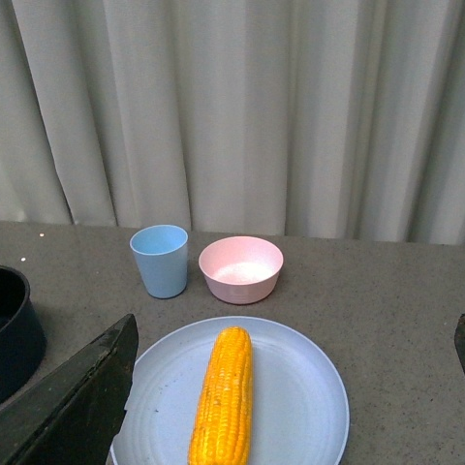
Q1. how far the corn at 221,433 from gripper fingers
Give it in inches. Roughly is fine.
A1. Approximately 10 in

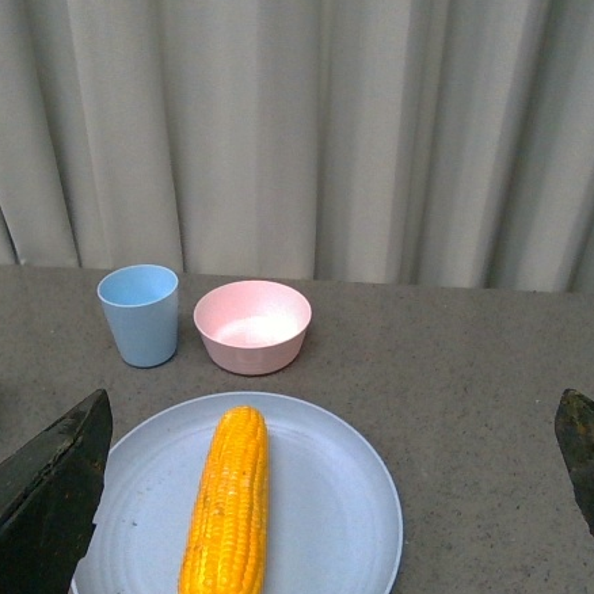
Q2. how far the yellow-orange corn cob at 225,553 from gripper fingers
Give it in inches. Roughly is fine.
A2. Approximately 10 in

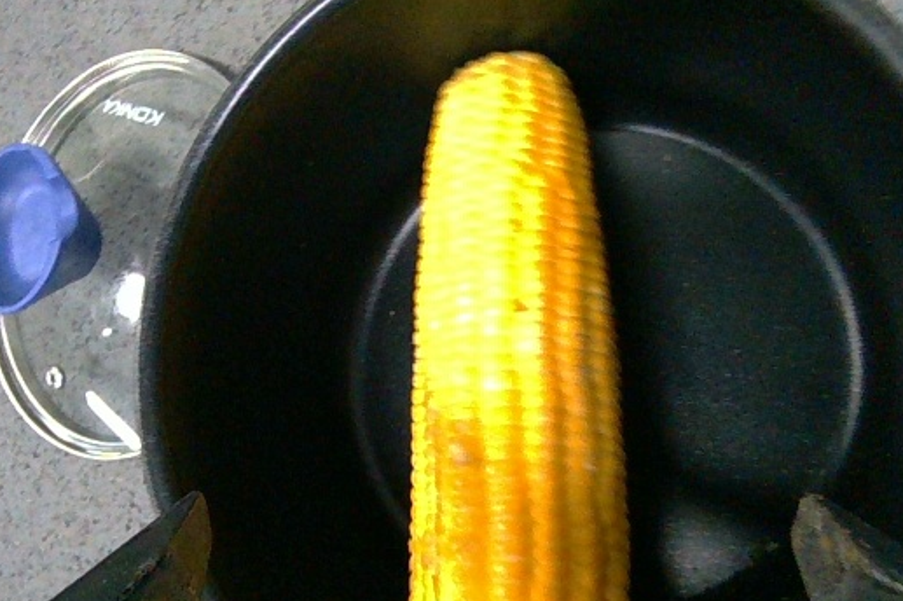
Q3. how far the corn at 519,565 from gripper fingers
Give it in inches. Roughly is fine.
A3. Approximately 2 in

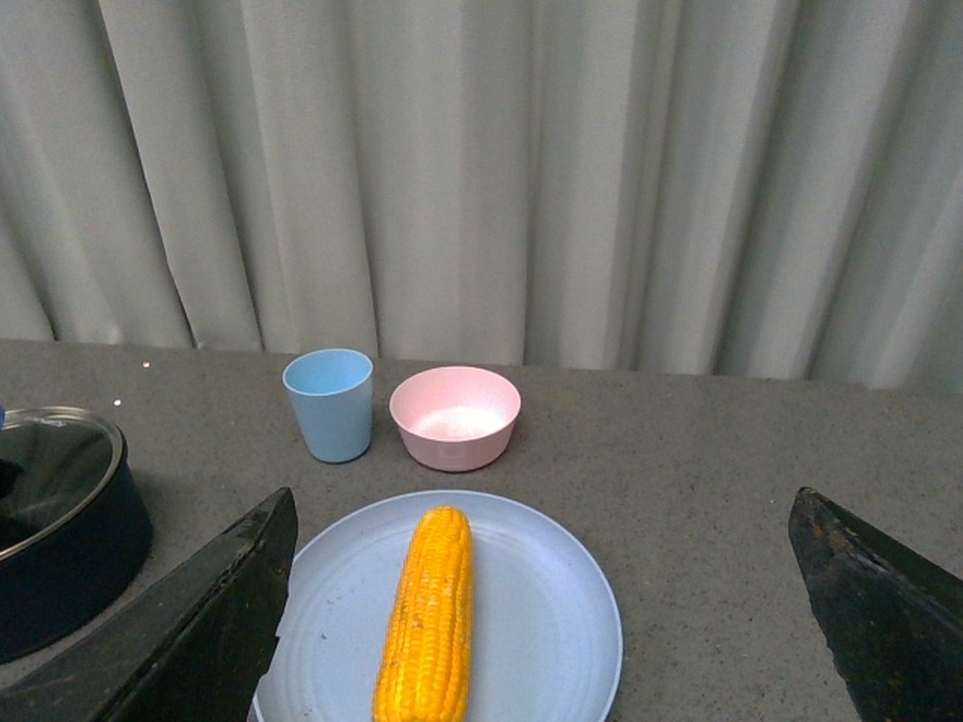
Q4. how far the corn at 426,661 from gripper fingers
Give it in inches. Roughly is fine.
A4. Approximately 10 in

